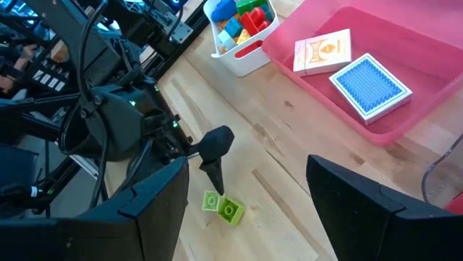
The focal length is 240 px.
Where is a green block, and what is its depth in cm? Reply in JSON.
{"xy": [230, 211], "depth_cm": 38.0}
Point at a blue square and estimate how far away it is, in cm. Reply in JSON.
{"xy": [370, 86], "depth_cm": 33.0}
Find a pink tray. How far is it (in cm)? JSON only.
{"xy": [404, 30], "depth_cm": 35.7}
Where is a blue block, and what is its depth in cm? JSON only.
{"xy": [234, 26], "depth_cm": 49.8}
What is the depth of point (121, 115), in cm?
25.5
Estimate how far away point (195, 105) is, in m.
0.54
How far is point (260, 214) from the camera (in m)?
0.36
